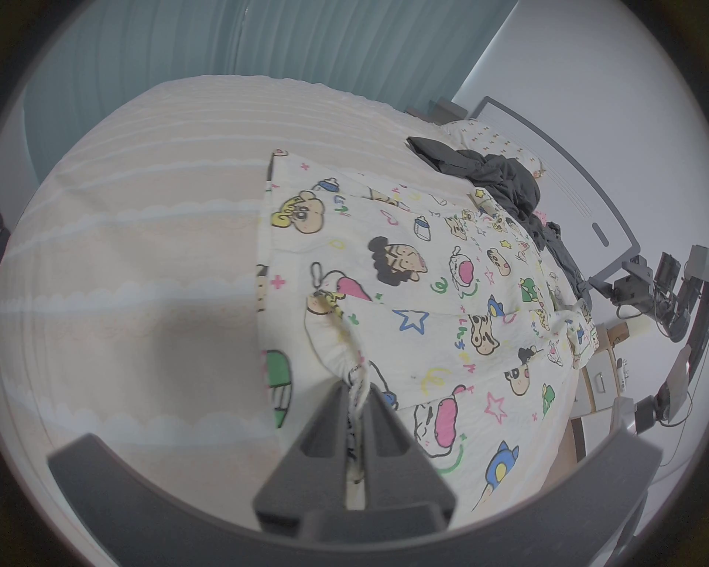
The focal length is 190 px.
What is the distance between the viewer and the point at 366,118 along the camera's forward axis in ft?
1.434

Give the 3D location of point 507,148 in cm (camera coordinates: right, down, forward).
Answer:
(99.9, -87.6, 85.4)

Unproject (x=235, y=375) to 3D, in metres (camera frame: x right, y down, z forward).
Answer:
(-0.058, 0.046, 0.081)

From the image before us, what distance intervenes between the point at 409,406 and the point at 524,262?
329 mm

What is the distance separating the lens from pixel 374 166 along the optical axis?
256 mm

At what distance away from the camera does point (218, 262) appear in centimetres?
10.7

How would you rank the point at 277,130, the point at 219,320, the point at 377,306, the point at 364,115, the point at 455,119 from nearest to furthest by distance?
the point at 219,320
the point at 377,306
the point at 277,130
the point at 364,115
the point at 455,119

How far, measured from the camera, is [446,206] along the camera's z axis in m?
0.253

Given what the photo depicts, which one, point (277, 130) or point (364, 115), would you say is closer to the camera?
point (277, 130)

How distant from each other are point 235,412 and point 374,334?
0.082m

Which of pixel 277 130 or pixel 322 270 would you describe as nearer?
pixel 322 270

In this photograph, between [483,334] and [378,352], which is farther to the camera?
[483,334]

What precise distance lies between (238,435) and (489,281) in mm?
266

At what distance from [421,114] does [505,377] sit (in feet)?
6.429

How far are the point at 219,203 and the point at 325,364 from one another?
149mm

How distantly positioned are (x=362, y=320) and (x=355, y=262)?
1.85 inches

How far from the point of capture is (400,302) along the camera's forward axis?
0.133 metres

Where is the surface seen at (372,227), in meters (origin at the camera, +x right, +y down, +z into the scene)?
(0.017, -0.049, 0.164)

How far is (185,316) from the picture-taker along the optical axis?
0.084 metres

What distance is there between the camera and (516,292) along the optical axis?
7.92 inches

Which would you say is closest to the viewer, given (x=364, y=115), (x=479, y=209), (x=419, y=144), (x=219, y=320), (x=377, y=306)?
(x=219, y=320)

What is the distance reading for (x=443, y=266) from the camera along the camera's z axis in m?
0.181

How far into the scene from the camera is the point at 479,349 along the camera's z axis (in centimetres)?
12.6
